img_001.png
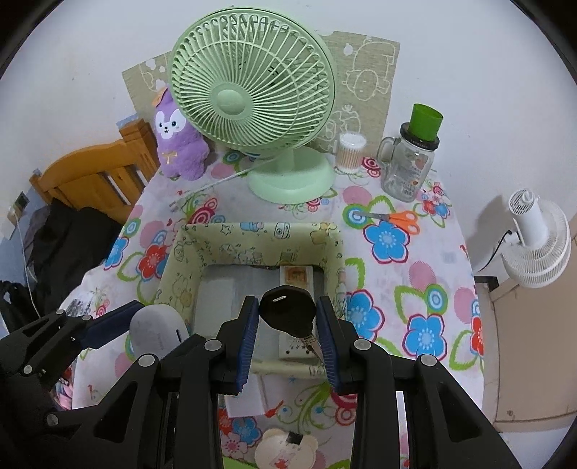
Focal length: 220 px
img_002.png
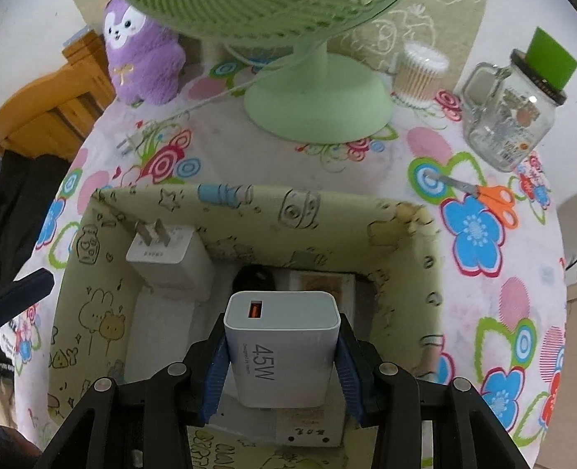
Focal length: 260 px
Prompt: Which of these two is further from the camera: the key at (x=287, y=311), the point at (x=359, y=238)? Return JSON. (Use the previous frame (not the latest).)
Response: {"result": "point at (x=359, y=238)"}

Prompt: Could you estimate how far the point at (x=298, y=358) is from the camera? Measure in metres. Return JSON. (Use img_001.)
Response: {"result_m": 0.235}

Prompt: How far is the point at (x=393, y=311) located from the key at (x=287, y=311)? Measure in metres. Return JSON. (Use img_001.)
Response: {"result_m": 0.227}

